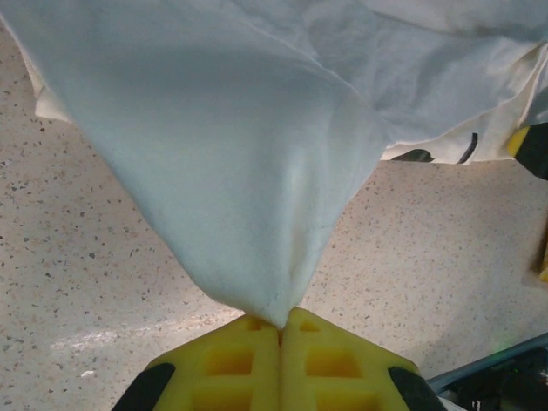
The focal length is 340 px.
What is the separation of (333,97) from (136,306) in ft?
0.716

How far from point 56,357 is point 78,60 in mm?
192

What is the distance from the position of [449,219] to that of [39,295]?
1.266 feet

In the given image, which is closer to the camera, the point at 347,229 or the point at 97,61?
the point at 97,61

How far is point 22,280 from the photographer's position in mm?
213

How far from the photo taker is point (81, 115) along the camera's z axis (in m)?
0.195

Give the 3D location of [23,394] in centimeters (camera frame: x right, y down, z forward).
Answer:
(-16.3, 12.3, 22.0)

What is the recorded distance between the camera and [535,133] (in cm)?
33.8

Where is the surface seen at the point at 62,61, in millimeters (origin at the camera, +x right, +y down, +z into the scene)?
(-124, -84, 196)

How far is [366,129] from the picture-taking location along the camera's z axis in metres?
0.282

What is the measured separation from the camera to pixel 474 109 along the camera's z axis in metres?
0.361

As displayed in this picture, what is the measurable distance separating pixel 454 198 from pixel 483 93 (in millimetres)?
120

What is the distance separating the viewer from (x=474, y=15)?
356 mm

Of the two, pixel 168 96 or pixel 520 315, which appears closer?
pixel 168 96

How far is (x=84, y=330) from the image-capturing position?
231 millimetres

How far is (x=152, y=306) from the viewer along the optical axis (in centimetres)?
24.9

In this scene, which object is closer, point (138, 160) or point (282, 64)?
point (138, 160)

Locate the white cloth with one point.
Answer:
(249,171)
